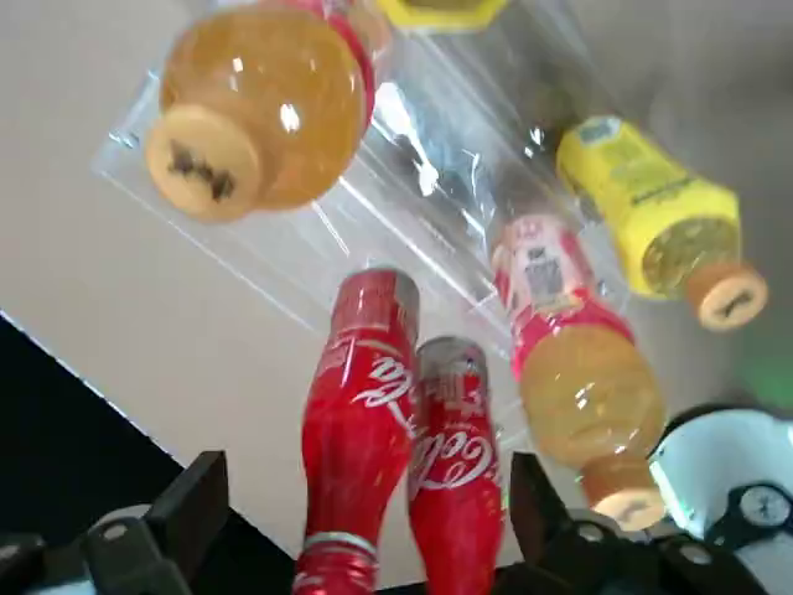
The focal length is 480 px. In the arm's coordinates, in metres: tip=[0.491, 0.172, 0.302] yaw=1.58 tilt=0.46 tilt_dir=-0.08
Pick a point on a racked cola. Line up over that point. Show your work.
Racked cola: at (361, 434)
Spot straight below the gripper: (410, 163)
Error right in the image ≈ -0.009 m
Error up in the image ≈ -0.026 m
Image right, in the arm's axes = (cos(yaw), sin(yaw)) = (cos(1.58), sin(1.58)) = (-0.009, 1.000)
Image up, in the arm's axes = (-sin(yaw), cos(yaw)) = (-1.000, -0.009)
Move = error right × image right + error up × image up = -0.009 × (-0.009, 1.000) + (-0.026) × (-1.000, -0.009) = (0.026, -0.009) m
New position = tip + move = (0.491, 0.172) + (0.026, -0.009) = (0.517, 0.163) m
Length of the move = √(0.026² + (-0.009)²) = 0.028 m
Lined up to begin with (within 0.02 m)? 0.028 ≥ 0.02, so no
